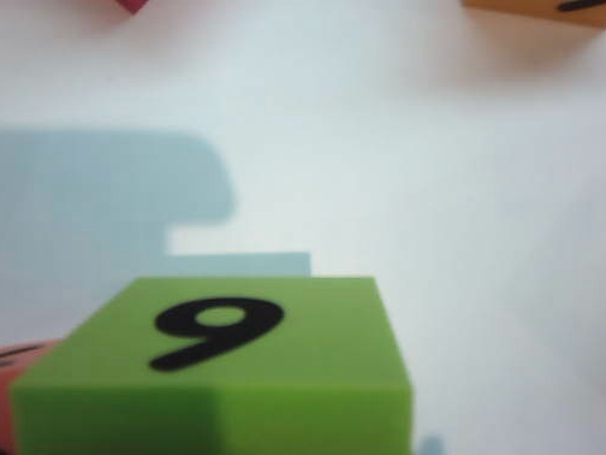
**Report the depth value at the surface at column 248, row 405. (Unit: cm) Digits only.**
6.7

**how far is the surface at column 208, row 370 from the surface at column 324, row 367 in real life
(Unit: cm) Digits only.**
1.5

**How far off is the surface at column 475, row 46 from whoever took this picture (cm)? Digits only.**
17.2

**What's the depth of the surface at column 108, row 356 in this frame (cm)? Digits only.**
7.7

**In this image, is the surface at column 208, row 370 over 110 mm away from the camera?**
No

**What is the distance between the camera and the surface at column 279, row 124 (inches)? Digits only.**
6.3

